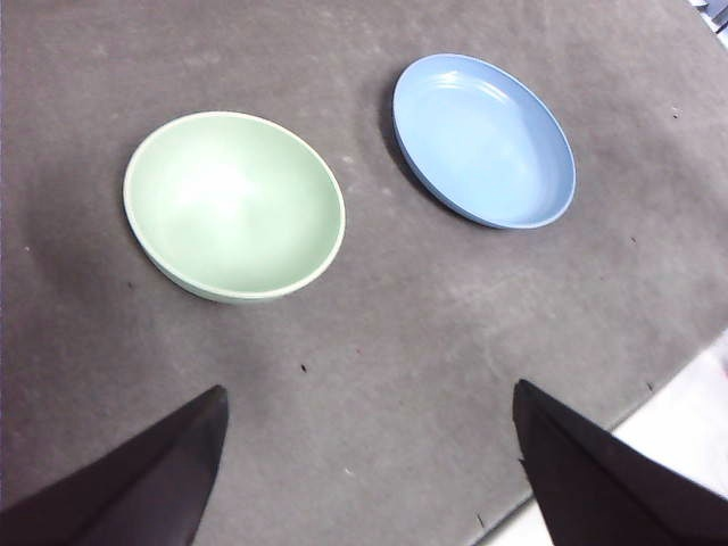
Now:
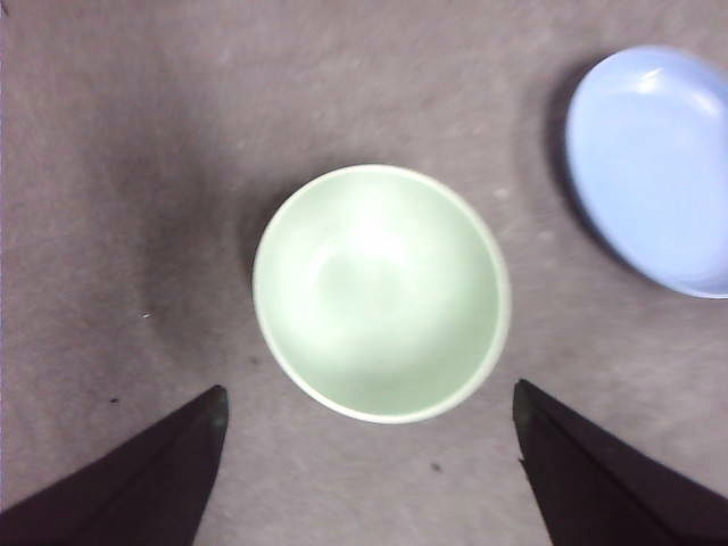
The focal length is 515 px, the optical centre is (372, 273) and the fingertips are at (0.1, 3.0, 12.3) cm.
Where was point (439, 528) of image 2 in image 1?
[311, 416]
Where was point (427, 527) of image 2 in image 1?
[298, 415]
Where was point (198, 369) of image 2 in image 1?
[79, 293]
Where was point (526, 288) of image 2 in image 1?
[372, 230]
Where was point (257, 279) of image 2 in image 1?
[128, 202]
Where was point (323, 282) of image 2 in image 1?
[188, 214]
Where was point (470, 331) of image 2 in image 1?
[320, 242]
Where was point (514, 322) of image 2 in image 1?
[364, 254]
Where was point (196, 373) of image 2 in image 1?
[77, 297]
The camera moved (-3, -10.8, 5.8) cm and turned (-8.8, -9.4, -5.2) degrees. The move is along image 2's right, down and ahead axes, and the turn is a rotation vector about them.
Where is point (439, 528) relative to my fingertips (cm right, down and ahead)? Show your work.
Same point in image 1: (311, 416)
Lens distortion: small
Without the rotation = (311, 416) rotated by (8.8, 9.4, 5.2) degrees = (388, 331)
Parallax in y = 331 - 528 = -197 px
Pixels from centre = 331 - 273 = 58 px
Depth = (focal length · move down - pixels from centre · move ahead) / parallax = (515 · (-10.8) - 58 · 5.8) / (-197) = (-5562 - 336.4) / (-197) = -5898.4 / (-197) = 29.9 cm
Right of the camera = (x - centre x) · depth / focal length = (439 - 372) · 29.9 / 515 = 3.9 cm
Down from the camera = (y - centre y) · depth / focal length = (528 - 273) · 29.9 / 515 = 14.8 cm
Offset = (right, down, depth) - fingertips = (3.9, 14.8, 29.9) - (0.1, 3.0, 12.3) = (3.8, 11.8, 17.6) cm
If I closed now, would that point be between the fingertips? no
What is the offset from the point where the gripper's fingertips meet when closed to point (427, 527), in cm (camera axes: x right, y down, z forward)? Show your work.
Same point in image 1: (298, 415)
Lens distortion: small
Without the rotation = (298, 415) rotated by (8.8, 9.4, 5.2) degrees = (375, 328)
Parallax in y = 328 - 527 = -199 px
Pixels from centre = 328 - 273 = 55 px
Depth = (focal length · move down - pixels from centre · move ahead) / parallax = (515 · (-10.8) - 55 · 5.8) / (-199) = (-5562 - 319) / (-199) = -5881 / (-199) = 29.6 cm
Right of the camera ≈ 3.1 cm
Down from the camera ≈ 14.4 cm
Offset = (right, down, depth) - fingertips = (3.1, 14.4, 29.6) - (0.1, 3.0, 12.3) = (3.0, 11.4, 17.3) cm
If I closed now, would that point be between the fingertips? no
